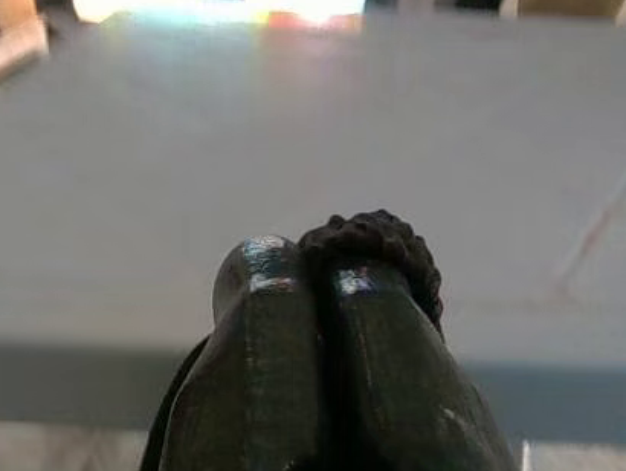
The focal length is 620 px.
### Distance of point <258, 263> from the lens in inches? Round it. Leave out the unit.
3

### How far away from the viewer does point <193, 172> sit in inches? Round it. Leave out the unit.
13

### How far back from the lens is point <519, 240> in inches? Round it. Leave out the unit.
11

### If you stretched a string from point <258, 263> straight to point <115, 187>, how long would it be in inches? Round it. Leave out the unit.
9

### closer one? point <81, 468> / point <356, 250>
point <356, 250>

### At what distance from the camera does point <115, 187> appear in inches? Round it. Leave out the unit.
12

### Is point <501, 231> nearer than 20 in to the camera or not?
Yes.

